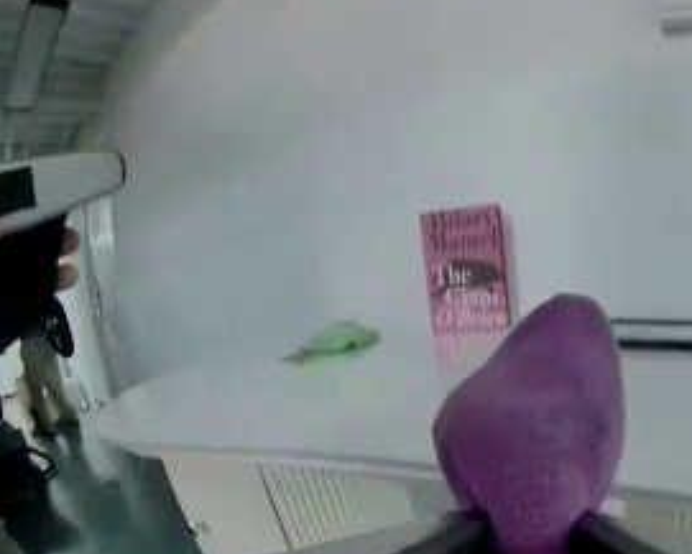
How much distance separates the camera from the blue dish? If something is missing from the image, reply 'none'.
none
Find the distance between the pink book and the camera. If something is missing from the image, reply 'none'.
About 71.4 centimetres from the camera.
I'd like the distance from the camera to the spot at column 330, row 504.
45.3 centimetres.
